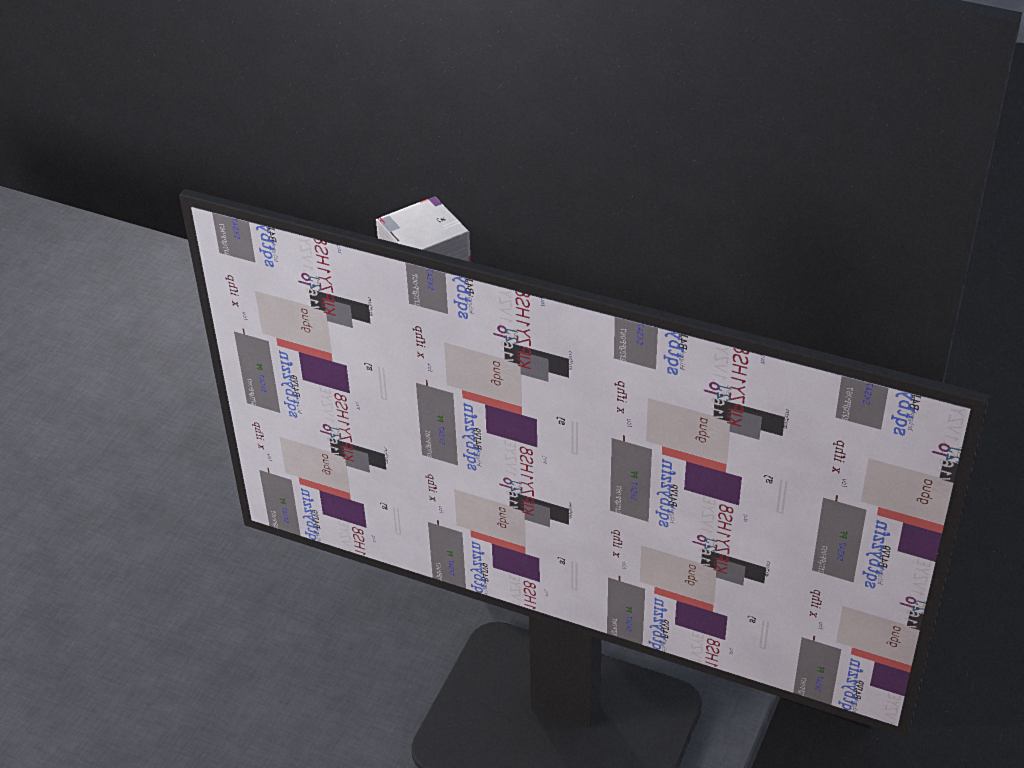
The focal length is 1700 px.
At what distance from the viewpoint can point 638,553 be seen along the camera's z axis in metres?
1.269

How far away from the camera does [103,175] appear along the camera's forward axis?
250.6 centimetres

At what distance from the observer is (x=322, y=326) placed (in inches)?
48.93

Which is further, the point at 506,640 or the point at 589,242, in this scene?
the point at 589,242

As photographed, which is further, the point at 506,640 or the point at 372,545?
the point at 506,640

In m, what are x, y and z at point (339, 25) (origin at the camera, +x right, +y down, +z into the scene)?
(-0.216, -0.448, 2.123)

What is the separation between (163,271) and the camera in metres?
1.942

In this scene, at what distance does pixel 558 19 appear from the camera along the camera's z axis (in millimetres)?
1975

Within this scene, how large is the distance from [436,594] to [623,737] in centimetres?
23.7

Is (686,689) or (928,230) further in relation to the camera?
(928,230)

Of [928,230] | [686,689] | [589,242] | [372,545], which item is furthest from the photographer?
[589,242]

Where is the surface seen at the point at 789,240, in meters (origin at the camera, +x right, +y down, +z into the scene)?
(0.334, -0.173, 2.043)

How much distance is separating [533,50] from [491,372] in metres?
0.906

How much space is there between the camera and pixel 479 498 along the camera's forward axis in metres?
1.302

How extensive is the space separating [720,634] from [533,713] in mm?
252

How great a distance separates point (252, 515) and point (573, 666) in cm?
29.9

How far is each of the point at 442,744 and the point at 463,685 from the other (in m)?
0.064

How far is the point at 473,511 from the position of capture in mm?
1316

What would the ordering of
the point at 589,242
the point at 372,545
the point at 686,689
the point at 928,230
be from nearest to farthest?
the point at 372,545
the point at 686,689
the point at 928,230
the point at 589,242

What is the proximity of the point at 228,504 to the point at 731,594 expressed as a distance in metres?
0.612

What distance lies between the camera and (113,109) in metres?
2.403

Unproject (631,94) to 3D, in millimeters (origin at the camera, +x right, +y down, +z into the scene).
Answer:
(141, -341, 2001)

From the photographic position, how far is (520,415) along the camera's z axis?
4.002 feet
